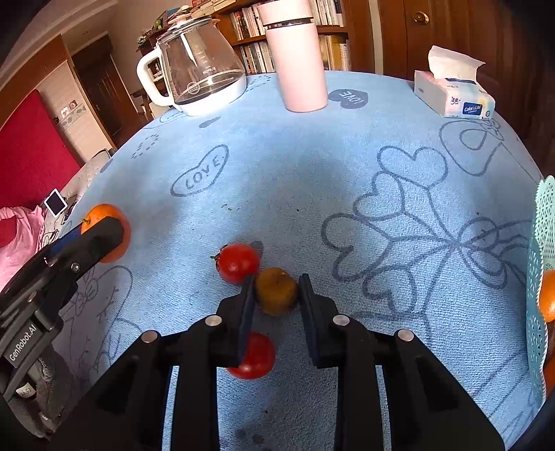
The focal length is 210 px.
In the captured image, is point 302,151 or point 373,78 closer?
point 302,151

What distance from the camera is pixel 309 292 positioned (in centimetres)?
10.1

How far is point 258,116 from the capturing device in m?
0.268

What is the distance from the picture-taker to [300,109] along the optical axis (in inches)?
9.94

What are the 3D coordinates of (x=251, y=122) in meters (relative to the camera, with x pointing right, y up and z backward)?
(-0.031, 0.138, -0.258)

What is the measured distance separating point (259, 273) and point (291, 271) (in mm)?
25

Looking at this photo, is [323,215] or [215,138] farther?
[215,138]

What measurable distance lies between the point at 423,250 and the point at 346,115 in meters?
0.189

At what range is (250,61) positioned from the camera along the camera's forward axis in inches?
40.58

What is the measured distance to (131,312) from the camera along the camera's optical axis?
0.458 ft

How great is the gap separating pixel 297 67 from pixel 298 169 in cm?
14.0

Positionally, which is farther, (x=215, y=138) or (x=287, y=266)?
(x=215, y=138)

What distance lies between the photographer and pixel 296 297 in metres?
0.114

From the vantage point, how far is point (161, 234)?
0.597 ft

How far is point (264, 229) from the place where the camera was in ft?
0.525

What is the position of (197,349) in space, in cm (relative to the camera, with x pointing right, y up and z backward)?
(-2.7, -4.2, -6.0)

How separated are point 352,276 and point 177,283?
0.126m
